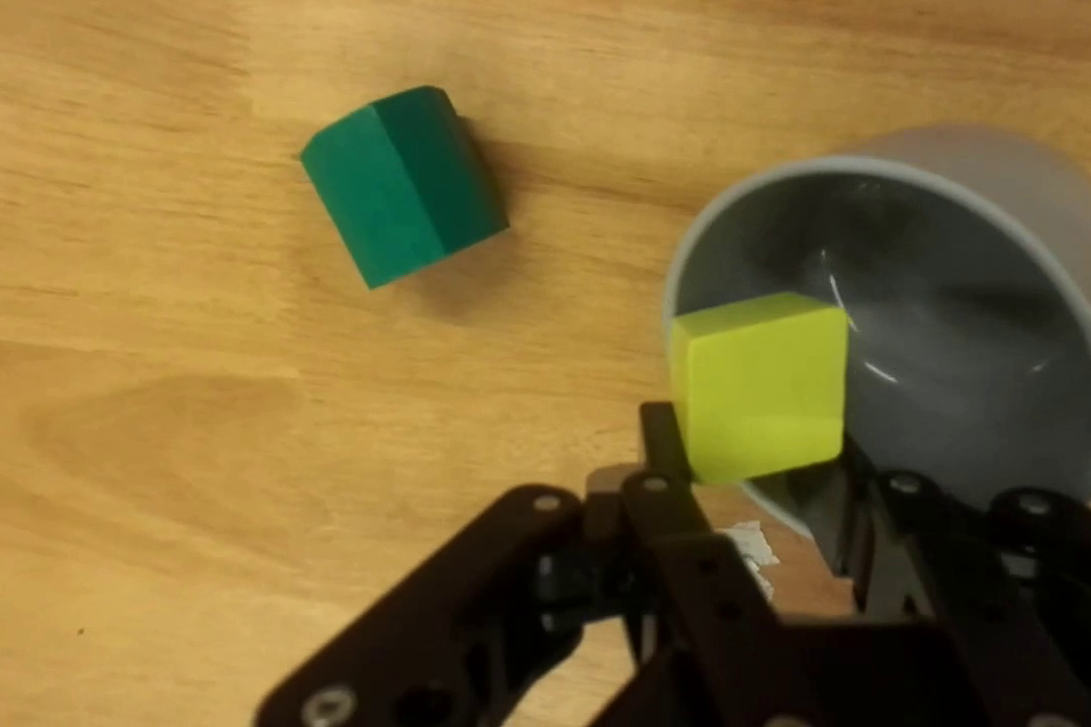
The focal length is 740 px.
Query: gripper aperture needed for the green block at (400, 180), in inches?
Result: around 1.5 inches
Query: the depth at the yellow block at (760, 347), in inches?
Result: around 5.0 inches
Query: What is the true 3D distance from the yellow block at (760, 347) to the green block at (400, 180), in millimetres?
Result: around 94 millimetres
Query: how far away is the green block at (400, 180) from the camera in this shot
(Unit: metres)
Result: around 0.171 metres
